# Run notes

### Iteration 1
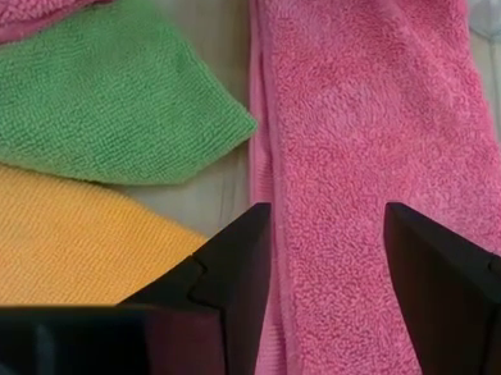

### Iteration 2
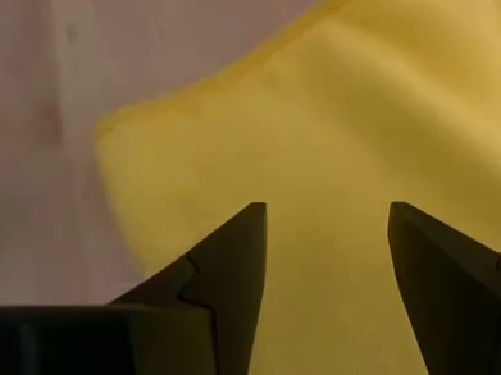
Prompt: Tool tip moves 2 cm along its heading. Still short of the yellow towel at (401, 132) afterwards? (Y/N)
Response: Y.

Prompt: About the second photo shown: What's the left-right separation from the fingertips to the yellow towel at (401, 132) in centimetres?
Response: 2.6 cm to the right.

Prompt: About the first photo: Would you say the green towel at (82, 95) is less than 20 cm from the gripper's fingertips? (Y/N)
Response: Y.

